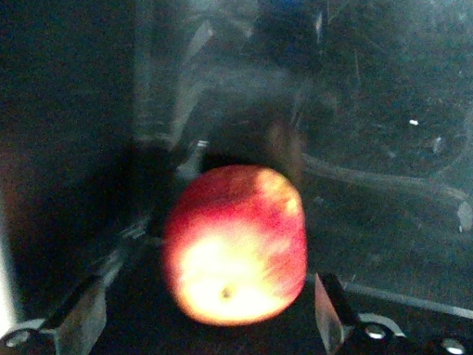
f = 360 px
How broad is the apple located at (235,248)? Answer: 7.2 cm
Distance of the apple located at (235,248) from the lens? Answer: 16.6 cm
